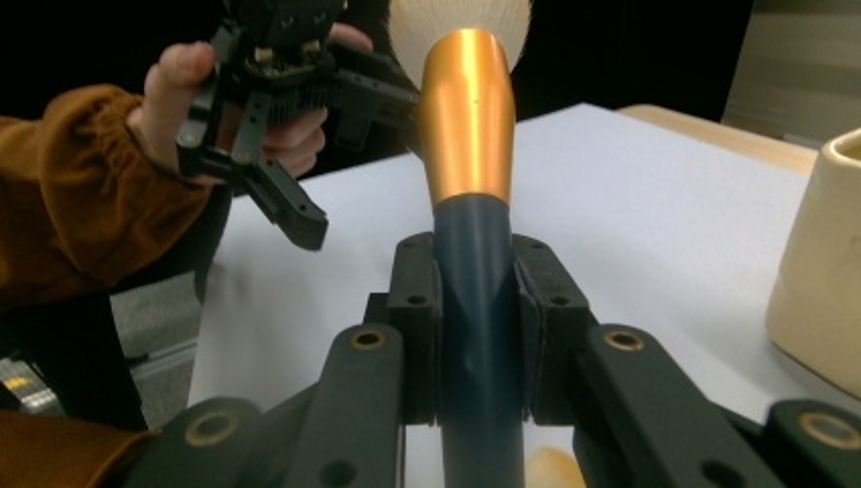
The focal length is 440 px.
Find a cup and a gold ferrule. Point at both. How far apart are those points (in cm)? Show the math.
Cup: at (815, 303), depth ~ 19.9 cm
Gold ferrule: at (468, 98), depth ~ 8.8 cm
Gap across the image ~ 17.7 cm
Depth gap = 19.9 - 8.8 = 11.1 cm
Distance = sqrt(gap across the image**2 + depth gap**2) = sqrt(17.7**2 + 11.1**2) = 20.9 cm
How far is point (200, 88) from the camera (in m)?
0.21
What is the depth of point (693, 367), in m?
0.23
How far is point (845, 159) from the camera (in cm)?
17.3
